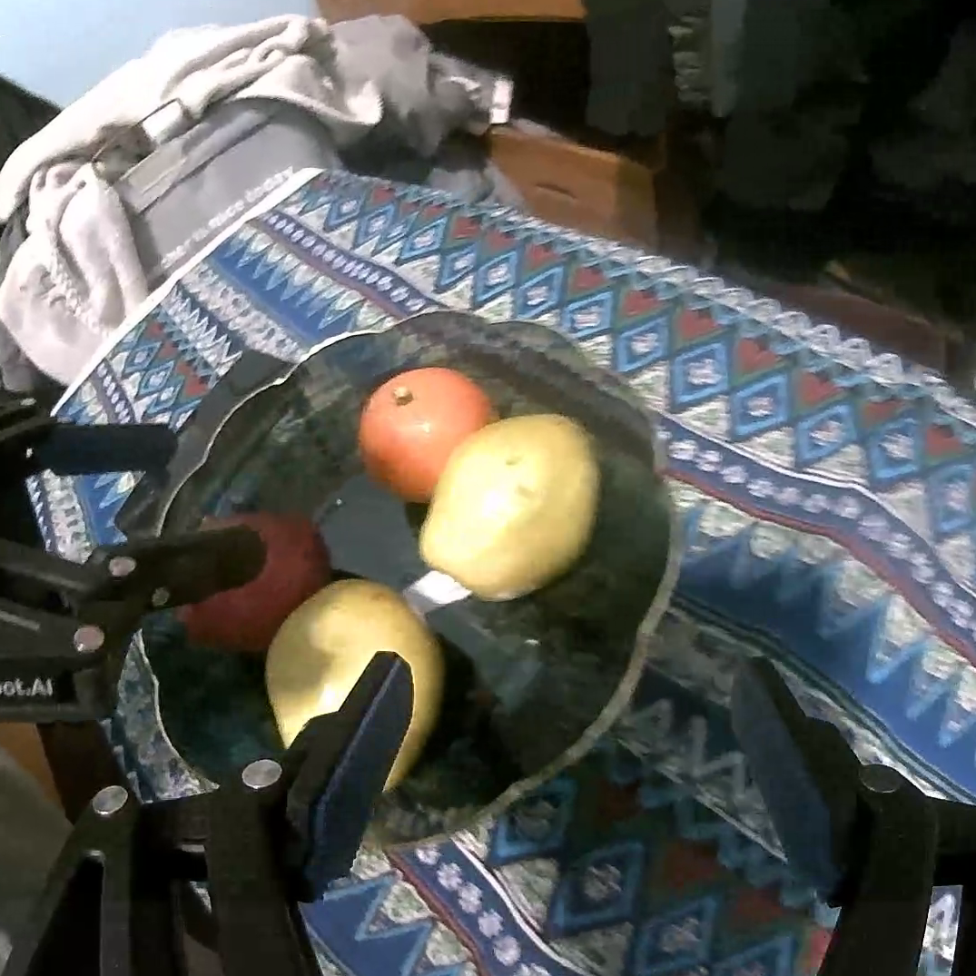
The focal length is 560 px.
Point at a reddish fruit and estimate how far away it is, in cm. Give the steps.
Location: (418, 417)
Edge pixels: (376, 478), (459, 373)
Span in pixels = sqrt((459 - 376)^2 + (478 - 373)^2) = 134 px
Actual span ≈ 6.0 cm
Distance from the camera = focal length * actual span / span in pixels = 560 * 6.0 / 134 = 25.1 cm
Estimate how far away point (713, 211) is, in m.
0.70
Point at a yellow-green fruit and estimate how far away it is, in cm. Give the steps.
Location: (514, 503)
Edge pixels: (483, 598), (547, 414)
Span in pixels = sqrt((547 - 483)^2 + (598 - 414)^2) = 195 px
Actual span ≈ 7.5 cm
Distance from the camera = focal length * actual span / span in pixels = 560 * 7.5 / 195 = 21.5 cm
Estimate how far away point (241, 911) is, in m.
0.05
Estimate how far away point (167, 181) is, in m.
0.35
